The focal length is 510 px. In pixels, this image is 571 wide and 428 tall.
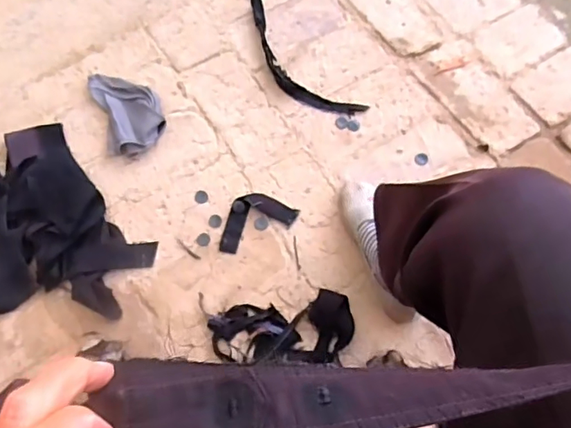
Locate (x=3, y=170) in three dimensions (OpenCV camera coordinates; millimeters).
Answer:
(-486, -75, 862)

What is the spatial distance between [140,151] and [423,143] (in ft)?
1.595

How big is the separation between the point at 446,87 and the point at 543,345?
2.281 feet

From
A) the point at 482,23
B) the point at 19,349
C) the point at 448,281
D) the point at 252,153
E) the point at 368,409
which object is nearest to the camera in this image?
the point at 368,409

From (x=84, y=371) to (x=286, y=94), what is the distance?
0.770 m

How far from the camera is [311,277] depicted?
2.652 ft

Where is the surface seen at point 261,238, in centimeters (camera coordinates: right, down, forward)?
(-3.9, 4.0, 82.5)

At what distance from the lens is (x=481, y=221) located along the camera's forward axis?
1.174ft

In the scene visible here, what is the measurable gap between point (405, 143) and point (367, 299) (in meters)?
0.281

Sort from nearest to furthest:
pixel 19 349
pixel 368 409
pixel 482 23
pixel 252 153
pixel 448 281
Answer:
pixel 368 409, pixel 448 281, pixel 19 349, pixel 252 153, pixel 482 23

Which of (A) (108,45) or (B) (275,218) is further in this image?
(A) (108,45)

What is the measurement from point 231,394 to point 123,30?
919 mm

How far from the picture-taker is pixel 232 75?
936 mm

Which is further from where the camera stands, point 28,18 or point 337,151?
point 28,18

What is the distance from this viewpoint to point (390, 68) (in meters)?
0.948

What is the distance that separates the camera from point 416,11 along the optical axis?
1003 mm

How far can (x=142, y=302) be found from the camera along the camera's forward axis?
789 mm

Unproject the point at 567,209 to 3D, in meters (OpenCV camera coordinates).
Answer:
(0.181, -0.003, 0.343)

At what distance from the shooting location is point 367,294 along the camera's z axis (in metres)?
0.803

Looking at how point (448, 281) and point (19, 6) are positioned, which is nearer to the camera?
point (448, 281)

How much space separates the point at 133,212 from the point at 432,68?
1.936 ft

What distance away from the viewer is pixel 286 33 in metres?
0.968

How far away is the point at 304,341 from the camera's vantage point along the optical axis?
0.768m
